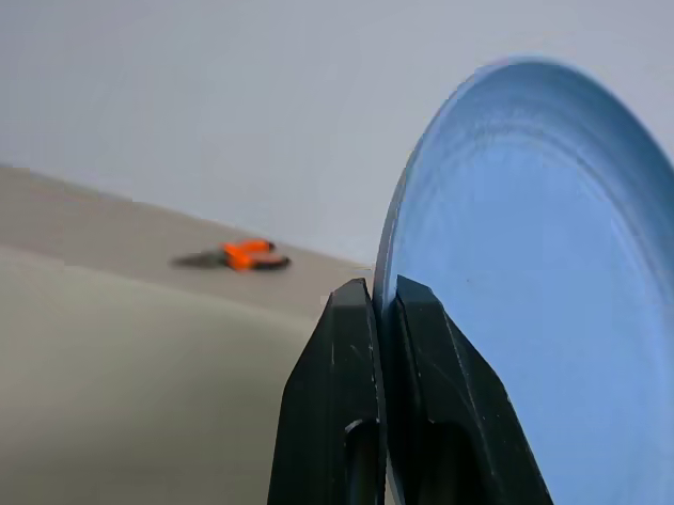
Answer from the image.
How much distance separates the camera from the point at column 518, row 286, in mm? About 146 mm.
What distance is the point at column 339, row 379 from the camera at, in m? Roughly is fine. About 0.06 m.
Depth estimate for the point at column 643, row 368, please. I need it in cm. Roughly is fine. About 18 cm.
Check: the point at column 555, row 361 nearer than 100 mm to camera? No.
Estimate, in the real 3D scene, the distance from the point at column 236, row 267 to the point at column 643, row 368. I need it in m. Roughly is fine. About 0.41 m.
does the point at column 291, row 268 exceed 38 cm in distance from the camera Yes.
